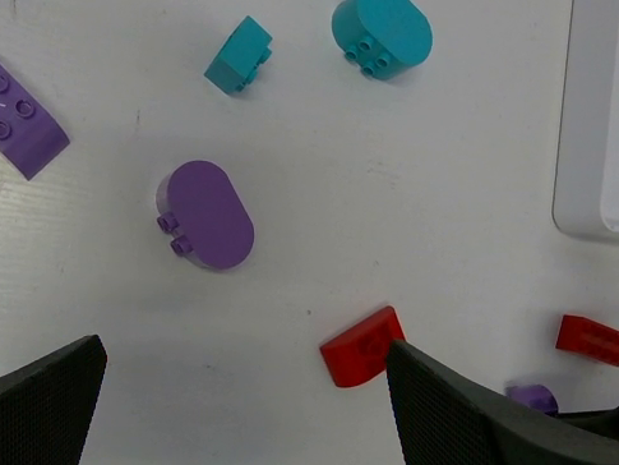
To slide the purple oval lego near <197, 197> to the nearest side edge of the photo, which way should it move, right or left? Answer: left
If I add a logo on one half, which half keeps it off the purple oval lego near <197, 197>, right or left? Answer: right
